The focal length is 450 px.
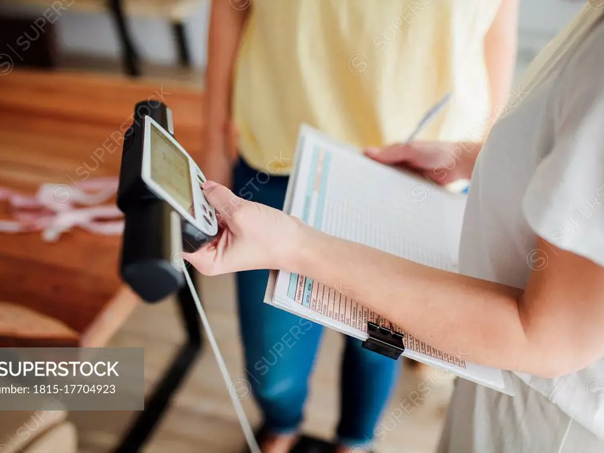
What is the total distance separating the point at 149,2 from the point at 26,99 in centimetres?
79

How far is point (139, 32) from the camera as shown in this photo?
2031mm

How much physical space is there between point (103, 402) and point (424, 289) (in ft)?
3.46

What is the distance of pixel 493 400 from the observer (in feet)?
1.73

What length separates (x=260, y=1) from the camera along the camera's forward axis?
25.7 inches

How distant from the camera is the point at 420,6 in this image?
59cm

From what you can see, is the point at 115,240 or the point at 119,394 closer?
the point at 115,240

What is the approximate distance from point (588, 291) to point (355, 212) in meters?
0.28

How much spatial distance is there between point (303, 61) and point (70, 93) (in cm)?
81

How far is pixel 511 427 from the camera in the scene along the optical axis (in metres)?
0.51

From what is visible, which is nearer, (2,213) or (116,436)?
(2,213)

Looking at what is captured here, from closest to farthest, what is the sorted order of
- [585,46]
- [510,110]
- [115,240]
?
[585,46] → [510,110] → [115,240]

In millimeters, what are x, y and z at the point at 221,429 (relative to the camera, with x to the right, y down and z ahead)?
(-208, 525, 1165)

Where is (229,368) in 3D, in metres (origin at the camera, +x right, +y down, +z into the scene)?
(-0.20, 0.40, 1.27)

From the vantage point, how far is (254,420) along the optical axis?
1163 mm

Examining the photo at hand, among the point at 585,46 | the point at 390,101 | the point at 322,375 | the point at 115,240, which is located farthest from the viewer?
the point at 322,375

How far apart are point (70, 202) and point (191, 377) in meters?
0.63

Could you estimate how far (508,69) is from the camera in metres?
0.68

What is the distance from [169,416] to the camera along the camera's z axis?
1183 mm

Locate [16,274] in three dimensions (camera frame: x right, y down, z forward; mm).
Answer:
(-500, 84, 777)

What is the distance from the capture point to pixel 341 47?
64 cm

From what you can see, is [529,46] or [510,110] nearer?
[510,110]

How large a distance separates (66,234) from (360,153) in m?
0.57
